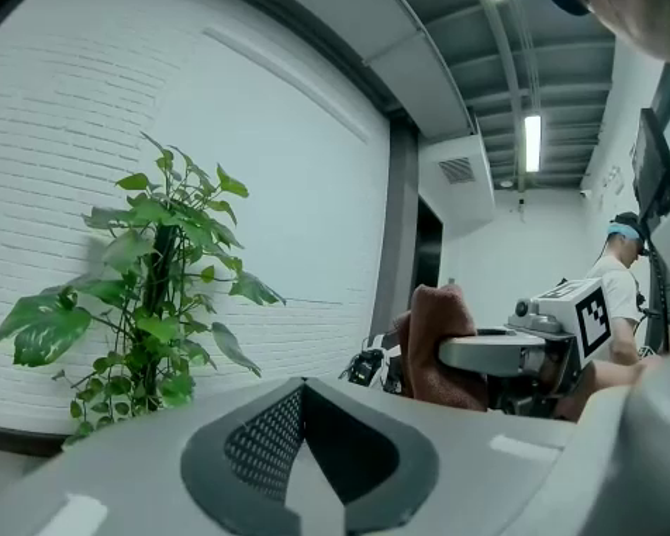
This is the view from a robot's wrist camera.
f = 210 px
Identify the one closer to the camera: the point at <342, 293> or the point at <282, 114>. The point at <282, 114>.
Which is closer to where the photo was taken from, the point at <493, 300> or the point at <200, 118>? The point at <200, 118>.
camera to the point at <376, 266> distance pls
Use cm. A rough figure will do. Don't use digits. Two hundred seventeen centimetres.
